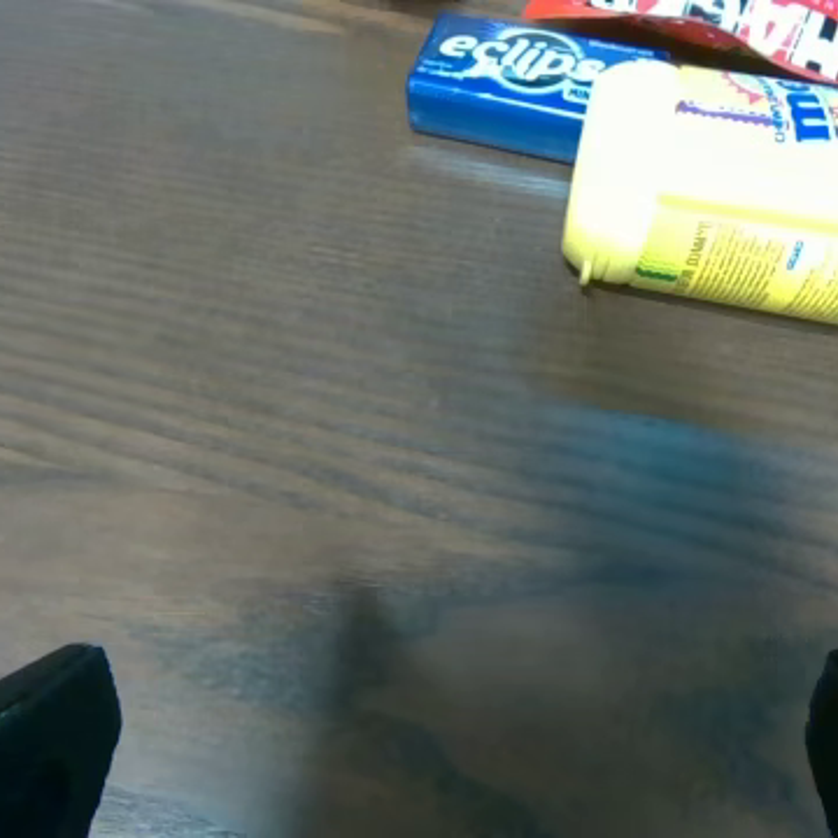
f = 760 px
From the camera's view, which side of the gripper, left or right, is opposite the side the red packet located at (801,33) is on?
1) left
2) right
1) left
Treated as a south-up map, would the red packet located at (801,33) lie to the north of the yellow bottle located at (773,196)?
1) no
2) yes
1) no
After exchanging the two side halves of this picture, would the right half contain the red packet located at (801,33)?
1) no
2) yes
1) no
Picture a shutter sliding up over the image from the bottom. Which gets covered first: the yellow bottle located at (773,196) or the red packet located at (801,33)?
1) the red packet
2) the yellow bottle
2) the yellow bottle
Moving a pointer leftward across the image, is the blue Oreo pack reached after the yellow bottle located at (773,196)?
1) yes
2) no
1) yes
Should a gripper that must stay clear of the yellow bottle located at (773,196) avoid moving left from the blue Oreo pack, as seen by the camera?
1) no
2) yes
1) no
